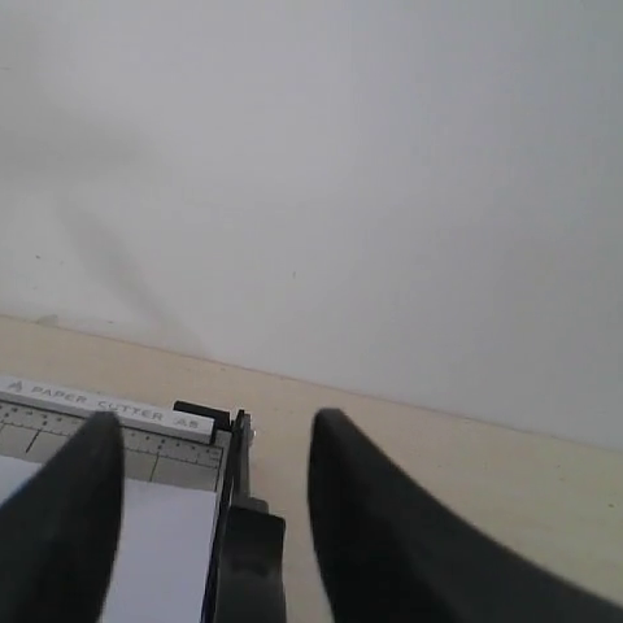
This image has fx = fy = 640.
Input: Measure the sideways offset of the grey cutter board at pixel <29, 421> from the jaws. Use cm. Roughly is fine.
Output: Estimate: 12 centimetres left.
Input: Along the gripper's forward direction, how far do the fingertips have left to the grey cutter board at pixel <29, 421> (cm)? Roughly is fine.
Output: 26 centimetres forward.
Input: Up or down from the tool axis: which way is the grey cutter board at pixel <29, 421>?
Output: You'd move down.
